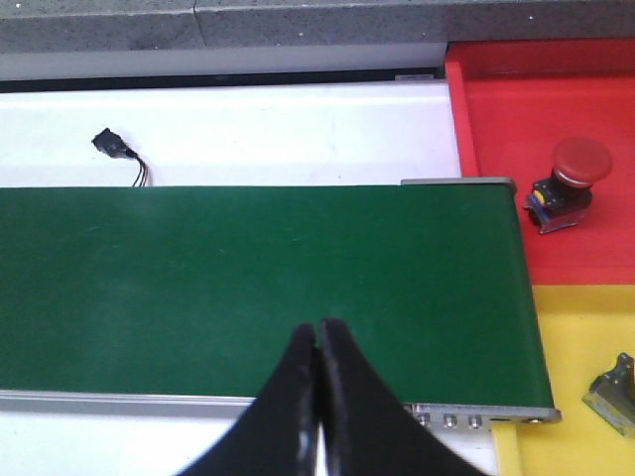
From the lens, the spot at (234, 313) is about 30.2 cm away.
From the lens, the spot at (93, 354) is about 29.7 cm away.
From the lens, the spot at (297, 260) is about 31.6 cm away.
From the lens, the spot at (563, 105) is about 44.5 cm away.
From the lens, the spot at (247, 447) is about 6.7 cm away.
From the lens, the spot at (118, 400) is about 28.6 cm away.
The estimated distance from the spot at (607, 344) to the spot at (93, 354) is 33.5 cm.
